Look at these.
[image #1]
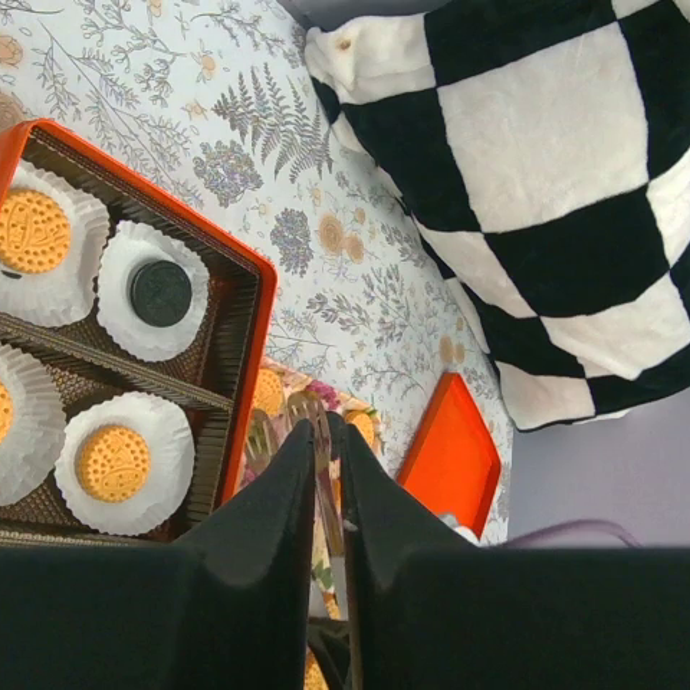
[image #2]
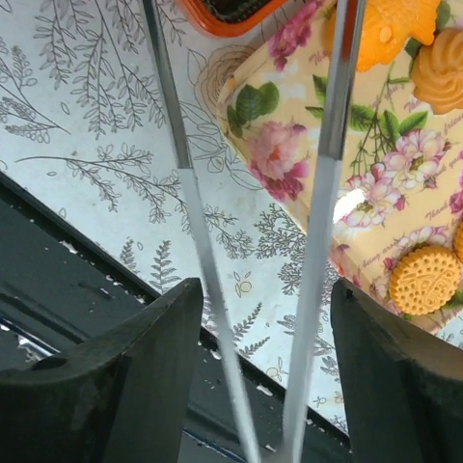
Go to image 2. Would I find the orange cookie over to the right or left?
right

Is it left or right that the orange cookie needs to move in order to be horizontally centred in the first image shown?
right

